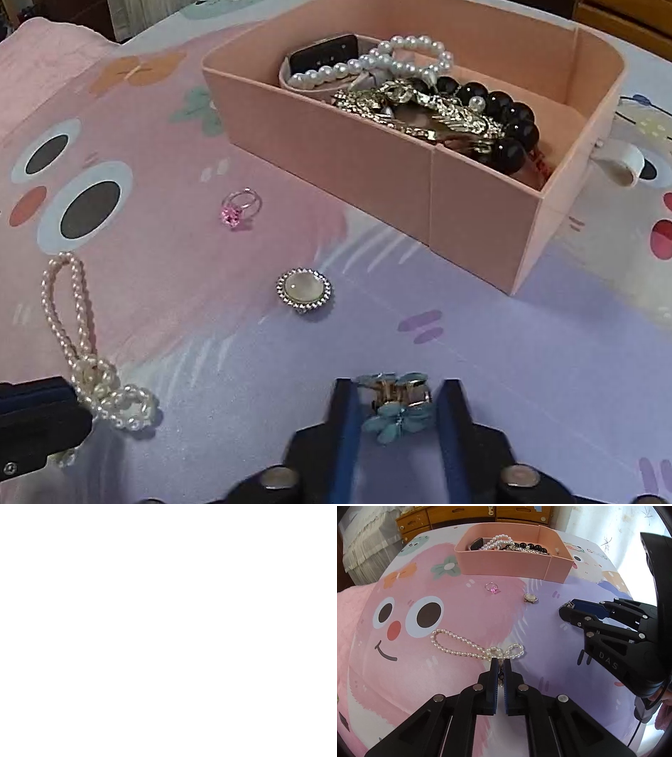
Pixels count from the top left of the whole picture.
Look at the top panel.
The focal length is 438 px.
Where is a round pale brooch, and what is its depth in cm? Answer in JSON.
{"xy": [304, 290], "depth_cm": 15.4}
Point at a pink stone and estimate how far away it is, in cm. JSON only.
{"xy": [234, 213], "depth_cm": 18.1}
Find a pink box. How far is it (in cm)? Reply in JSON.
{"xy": [505, 234], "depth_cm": 13.1}
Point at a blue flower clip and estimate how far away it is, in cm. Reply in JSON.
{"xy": [397, 405], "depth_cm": 12.7}
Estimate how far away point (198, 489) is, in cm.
11.9
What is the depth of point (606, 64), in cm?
16.9
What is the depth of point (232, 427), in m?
0.13
